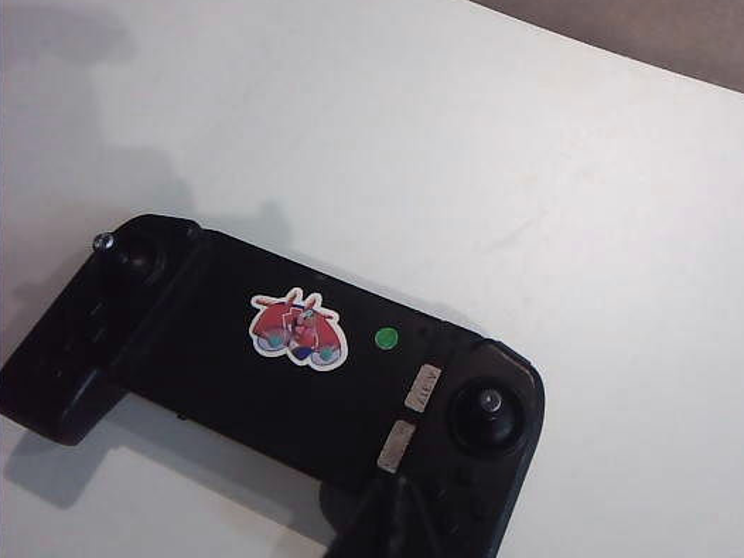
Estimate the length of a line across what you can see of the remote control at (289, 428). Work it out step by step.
Physical span ≈ 20.7 cm
Edge pixels: (34, 327), (509, 515)
Span in pixels = √((509 − 34)² + (515 − 327)²) = 511 px
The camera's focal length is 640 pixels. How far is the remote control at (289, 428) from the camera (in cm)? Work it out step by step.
Depth = focal length × physical span ÷ span in pixels = 640 × 20.7 ÷ 511 = 25.9 cm
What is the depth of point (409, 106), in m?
0.345
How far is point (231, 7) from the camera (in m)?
0.384
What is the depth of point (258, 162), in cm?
34.3
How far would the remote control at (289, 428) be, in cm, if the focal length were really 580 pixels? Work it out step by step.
Depth = focal length × physical span ÷ span in pixels = 580 × 20.7 ÷ 511 = 23.5 cm
